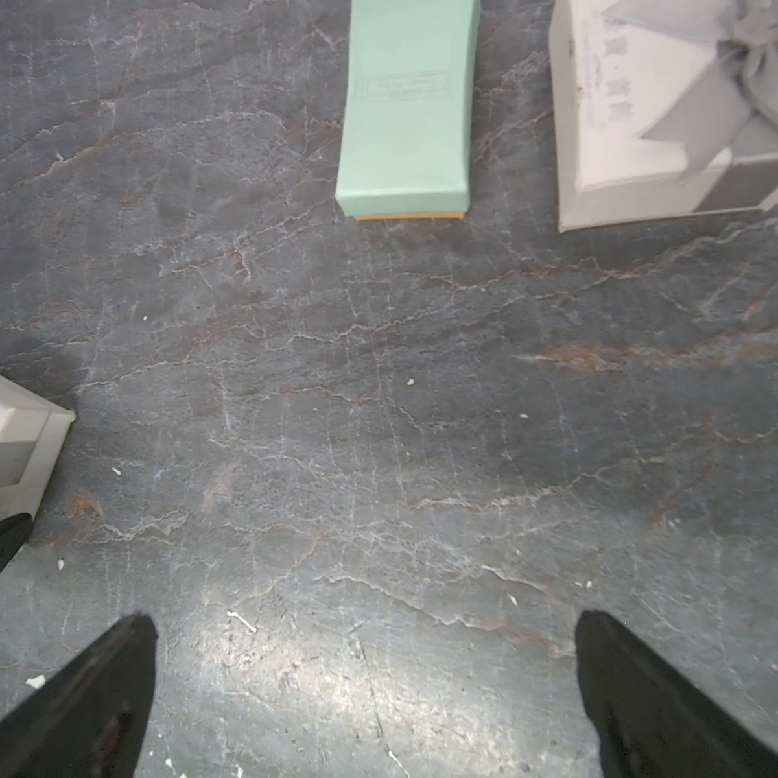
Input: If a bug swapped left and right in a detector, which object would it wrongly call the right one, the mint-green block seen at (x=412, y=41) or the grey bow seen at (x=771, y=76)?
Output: the mint-green block
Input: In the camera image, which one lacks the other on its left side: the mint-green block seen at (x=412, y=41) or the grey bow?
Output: the mint-green block
